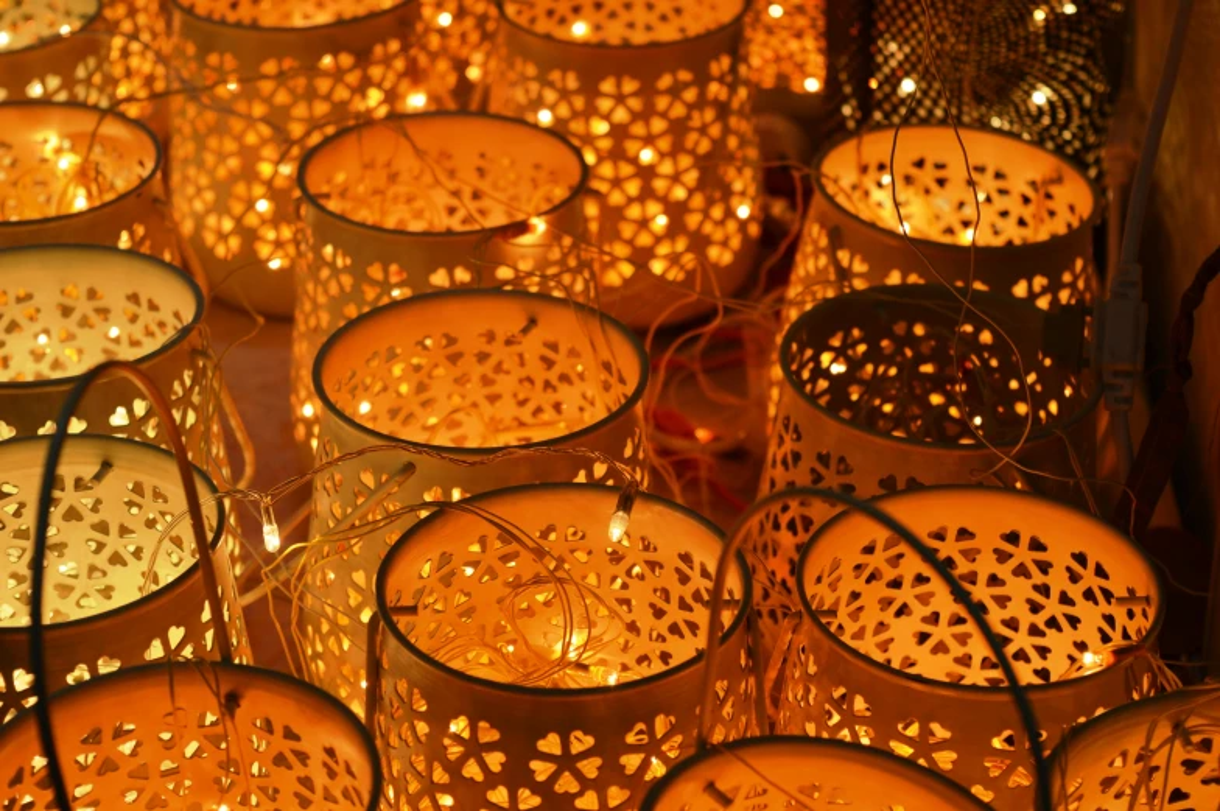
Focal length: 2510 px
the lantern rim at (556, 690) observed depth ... 80 cm
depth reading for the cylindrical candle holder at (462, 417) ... 106 cm
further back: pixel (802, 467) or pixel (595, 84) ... pixel (595, 84)
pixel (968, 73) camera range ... 129 cm
